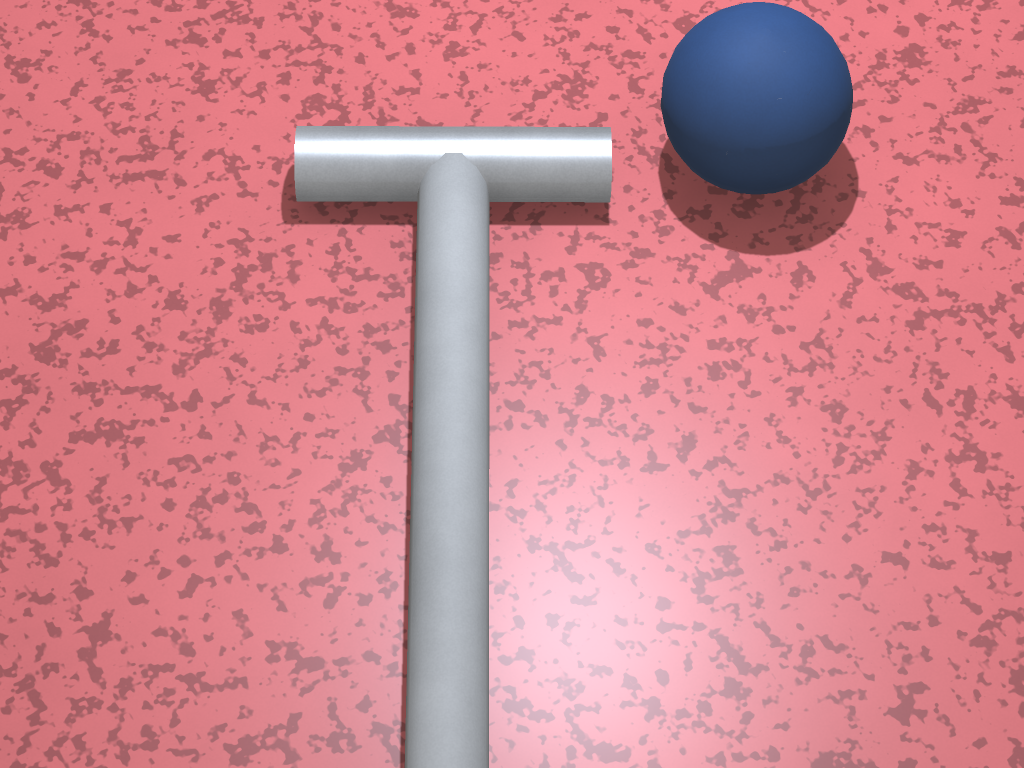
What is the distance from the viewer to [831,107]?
81.9 cm

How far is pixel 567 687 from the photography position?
0.746m

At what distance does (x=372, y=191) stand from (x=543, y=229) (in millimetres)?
62

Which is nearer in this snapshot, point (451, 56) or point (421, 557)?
point (421, 557)

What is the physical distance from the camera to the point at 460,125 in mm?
878

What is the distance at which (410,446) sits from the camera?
79.7 cm

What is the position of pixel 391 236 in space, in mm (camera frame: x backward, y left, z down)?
(-848, 42, -52)

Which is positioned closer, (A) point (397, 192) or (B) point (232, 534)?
(B) point (232, 534)

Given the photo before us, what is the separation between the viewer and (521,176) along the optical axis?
2.751ft

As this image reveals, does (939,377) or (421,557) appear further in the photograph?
(939,377)

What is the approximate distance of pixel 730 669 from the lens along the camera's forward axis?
75.0cm

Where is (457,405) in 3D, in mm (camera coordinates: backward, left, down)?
(-776, 17, 7)

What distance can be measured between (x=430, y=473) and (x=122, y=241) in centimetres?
15.9

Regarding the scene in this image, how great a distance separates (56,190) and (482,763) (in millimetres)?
280

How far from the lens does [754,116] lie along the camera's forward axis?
811 mm

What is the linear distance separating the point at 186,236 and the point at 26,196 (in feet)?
0.199

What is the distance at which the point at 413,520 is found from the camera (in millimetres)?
758
